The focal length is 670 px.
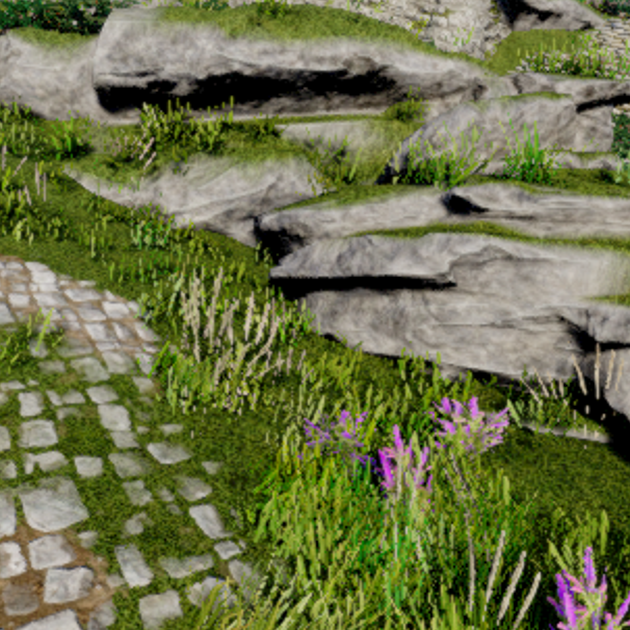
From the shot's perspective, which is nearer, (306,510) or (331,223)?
(306,510)

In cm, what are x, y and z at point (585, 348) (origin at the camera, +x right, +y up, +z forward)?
(274, -28, 719)

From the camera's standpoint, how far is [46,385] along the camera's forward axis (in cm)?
583

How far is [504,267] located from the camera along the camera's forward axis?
7.08 metres

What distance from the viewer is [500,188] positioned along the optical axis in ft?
25.8

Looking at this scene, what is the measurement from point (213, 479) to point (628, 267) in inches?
181

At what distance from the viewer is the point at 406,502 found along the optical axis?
16.9 feet

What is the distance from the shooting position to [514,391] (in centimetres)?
781

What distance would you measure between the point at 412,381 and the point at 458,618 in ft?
11.4

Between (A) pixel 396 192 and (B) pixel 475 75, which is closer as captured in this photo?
(A) pixel 396 192

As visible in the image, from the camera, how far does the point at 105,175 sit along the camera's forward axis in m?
10.3

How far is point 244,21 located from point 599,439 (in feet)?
27.8

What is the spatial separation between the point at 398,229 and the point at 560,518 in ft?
12.3

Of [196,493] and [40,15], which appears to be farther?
[40,15]

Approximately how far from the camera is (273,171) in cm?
1013

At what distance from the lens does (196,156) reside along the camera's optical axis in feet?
35.1

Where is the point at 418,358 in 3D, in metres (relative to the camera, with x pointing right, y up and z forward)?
(1.14, -0.43, 7.78)

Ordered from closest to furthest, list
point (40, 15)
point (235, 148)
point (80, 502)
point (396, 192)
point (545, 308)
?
point (80, 502)
point (545, 308)
point (396, 192)
point (235, 148)
point (40, 15)

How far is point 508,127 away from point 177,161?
5.08 m

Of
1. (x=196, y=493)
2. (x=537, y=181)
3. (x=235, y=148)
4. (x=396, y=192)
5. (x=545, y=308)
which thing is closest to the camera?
(x=196, y=493)

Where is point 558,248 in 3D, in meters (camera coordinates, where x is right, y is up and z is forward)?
(2.50, 0.74, 7.09)

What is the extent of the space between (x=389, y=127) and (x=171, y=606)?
890cm

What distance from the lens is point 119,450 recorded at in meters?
5.41
